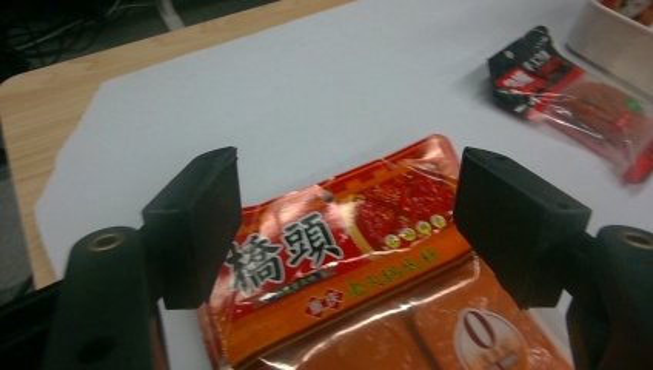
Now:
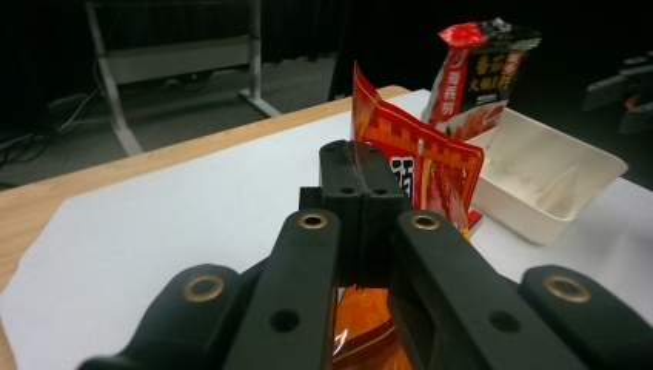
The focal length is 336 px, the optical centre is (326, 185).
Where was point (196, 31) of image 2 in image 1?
out of view
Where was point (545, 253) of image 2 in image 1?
out of view
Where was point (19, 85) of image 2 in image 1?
out of view
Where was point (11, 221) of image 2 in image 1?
[45, 107]
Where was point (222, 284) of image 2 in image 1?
on the gripper
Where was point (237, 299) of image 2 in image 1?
on the gripper
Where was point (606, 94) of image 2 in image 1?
out of view
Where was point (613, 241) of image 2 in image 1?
out of view
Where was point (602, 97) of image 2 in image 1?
out of view
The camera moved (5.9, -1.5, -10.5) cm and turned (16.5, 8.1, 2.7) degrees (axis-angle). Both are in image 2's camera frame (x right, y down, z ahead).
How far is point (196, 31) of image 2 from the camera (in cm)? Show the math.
Match in image 1: out of view, so can't triangulate
Depth by eye ≈ 202.6 cm
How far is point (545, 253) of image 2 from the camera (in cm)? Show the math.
Match in image 1: out of view, so can't triangulate
Depth by eye ≈ 40.4 cm
